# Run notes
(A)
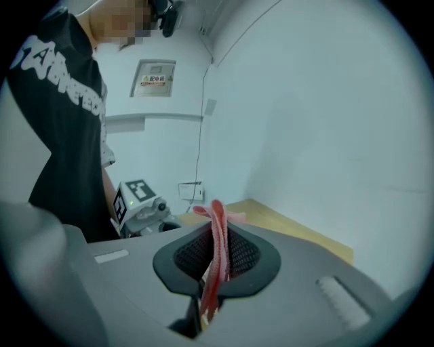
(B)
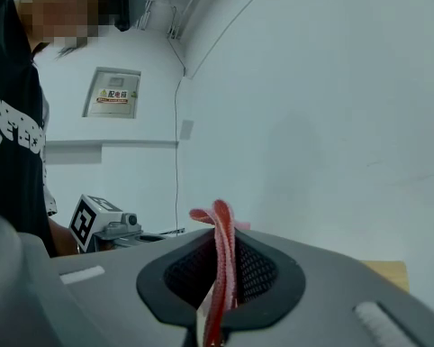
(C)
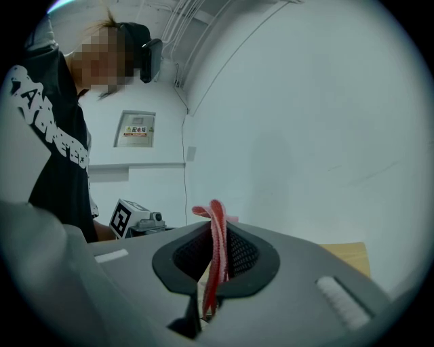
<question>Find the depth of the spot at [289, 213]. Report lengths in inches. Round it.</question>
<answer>16</answer>
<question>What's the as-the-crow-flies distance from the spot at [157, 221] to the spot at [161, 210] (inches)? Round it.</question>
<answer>40</answer>
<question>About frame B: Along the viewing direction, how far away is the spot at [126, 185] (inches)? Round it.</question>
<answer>40</answer>
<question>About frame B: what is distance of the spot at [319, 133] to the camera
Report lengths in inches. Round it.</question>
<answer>15</answer>
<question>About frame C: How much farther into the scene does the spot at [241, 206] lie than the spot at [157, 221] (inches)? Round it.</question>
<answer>18</answer>
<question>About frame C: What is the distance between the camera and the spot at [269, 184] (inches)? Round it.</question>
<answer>19</answer>
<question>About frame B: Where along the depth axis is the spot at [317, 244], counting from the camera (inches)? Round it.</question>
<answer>16</answer>
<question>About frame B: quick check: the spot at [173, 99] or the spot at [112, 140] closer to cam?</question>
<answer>spot at [112, 140]</answer>
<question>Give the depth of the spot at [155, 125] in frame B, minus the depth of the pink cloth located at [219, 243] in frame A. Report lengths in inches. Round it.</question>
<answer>41</answer>
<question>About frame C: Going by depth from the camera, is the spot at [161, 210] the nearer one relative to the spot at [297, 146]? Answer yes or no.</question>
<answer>no</answer>
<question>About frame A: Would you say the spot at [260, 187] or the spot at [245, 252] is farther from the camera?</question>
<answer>spot at [260, 187]</answer>
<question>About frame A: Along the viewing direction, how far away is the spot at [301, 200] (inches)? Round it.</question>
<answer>15</answer>
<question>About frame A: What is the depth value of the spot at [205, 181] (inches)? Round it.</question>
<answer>52</answer>
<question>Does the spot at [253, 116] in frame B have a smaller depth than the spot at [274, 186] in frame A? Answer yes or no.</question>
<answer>no</answer>
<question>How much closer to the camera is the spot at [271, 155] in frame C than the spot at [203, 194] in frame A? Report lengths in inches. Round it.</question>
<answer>33</answer>
